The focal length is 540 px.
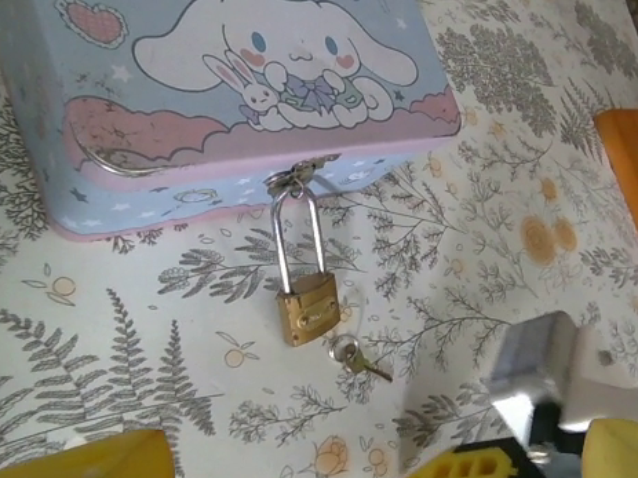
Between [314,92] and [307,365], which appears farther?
[307,365]

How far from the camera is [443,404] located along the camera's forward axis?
292 millimetres

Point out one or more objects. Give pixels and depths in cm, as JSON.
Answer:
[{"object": "key", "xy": [358, 360], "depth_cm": 27.1}, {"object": "pale blue cartoon tin", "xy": [199, 61], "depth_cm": 18.6}, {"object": "small brass padlock", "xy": [307, 306], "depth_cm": 24.3}]

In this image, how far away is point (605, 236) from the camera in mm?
449

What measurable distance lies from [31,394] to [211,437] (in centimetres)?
6.8

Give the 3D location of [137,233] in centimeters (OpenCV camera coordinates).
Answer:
(-7.6, -0.2, 23.4)

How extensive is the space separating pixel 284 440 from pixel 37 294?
11.6cm

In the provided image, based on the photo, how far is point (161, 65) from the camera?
0.178 metres

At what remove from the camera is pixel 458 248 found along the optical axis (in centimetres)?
33.9

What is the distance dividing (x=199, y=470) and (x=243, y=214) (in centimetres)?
11.5

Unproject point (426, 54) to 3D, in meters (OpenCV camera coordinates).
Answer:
(0.052, -0.089, 0.256)

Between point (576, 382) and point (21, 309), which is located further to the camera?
point (21, 309)

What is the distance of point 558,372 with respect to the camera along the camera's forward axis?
16.1 centimetres

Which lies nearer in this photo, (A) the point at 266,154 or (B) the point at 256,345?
(A) the point at 266,154

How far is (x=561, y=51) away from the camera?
1.681 ft

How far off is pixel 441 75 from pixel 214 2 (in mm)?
115

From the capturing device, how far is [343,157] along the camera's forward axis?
0.222m

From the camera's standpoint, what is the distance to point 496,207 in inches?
14.79
